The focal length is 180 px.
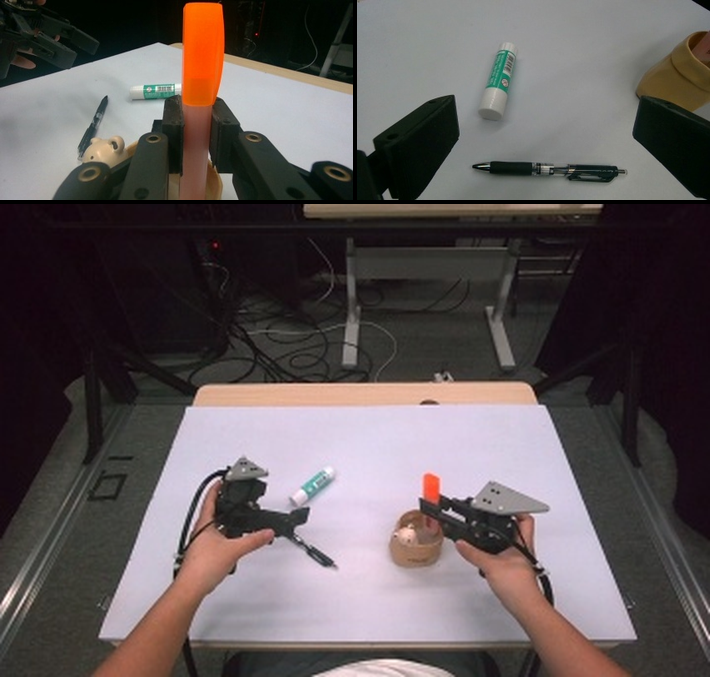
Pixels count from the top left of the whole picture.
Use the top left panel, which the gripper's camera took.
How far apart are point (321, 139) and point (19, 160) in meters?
0.387

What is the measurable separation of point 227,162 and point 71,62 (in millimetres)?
206

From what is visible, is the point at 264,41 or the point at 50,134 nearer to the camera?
the point at 50,134

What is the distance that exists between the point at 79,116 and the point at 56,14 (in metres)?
0.163

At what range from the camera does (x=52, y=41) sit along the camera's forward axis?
7.78 inches

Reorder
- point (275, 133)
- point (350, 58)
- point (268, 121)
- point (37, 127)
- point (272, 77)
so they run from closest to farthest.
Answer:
point (275, 133)
point (268, 121)
point (37, 127)
point (272, 77)
point (350, 58)

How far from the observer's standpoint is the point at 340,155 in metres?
0.207

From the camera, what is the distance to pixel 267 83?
0.355 m

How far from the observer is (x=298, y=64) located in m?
1.396

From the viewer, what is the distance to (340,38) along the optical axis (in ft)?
3.560

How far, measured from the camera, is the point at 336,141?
22.3cm

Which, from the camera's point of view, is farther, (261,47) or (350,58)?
(261,47)

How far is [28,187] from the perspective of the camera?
0.654ft

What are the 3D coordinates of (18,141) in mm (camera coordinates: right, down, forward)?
(-230, 62, 261)

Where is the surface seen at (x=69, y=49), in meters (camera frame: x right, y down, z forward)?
(-0.121, -0.057, 0.204)

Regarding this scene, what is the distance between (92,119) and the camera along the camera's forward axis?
28.3 cm

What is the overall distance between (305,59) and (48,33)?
63.04 inches

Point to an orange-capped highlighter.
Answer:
(202, 62)
